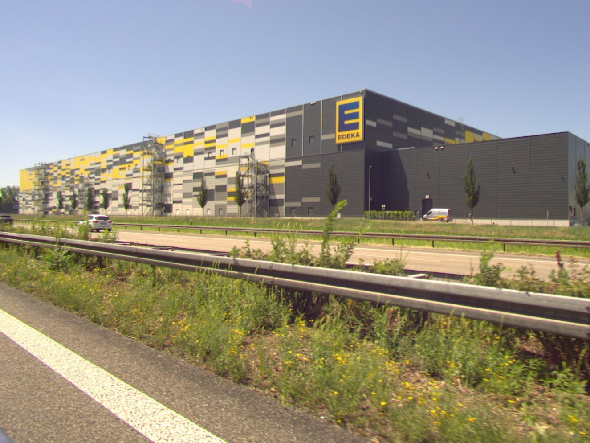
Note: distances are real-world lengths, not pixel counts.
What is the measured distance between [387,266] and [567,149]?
240 ft

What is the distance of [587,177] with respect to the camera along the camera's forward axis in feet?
164

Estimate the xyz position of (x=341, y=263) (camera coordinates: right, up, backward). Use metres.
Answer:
(1.54, -1.32, -14.26)

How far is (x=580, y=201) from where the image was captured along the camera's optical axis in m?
50.5

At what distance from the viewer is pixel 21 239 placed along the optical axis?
1469 centimetres

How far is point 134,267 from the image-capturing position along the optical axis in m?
12.7

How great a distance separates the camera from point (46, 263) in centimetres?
1204

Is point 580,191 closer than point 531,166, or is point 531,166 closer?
point 580,191

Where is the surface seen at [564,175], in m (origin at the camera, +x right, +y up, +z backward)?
(46.04, 7.49, -71.42)

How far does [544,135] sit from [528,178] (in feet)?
25.4

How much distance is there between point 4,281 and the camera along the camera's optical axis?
33.9 feet

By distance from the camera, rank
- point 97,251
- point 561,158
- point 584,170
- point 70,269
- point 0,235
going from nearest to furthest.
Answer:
point 97,251 < point 70,269 < point 0,235 < point 584,170 < point 561,158

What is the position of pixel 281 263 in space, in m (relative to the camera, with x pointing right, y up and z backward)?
(-0.38, -1.26, -13.94)

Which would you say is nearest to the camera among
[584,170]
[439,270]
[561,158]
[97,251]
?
[97,251]

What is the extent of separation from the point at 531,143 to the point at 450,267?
73.5m

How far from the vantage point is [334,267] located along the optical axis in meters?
13.3

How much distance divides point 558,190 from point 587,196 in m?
24.6

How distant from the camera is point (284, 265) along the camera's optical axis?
1337 cm

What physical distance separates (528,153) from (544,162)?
126 inches

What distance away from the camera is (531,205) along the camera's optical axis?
75479mm

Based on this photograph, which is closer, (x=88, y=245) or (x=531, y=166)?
(x=88, y=245)

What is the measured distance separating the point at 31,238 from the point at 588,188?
56302 millimetres

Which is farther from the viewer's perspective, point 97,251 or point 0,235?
point 0,235
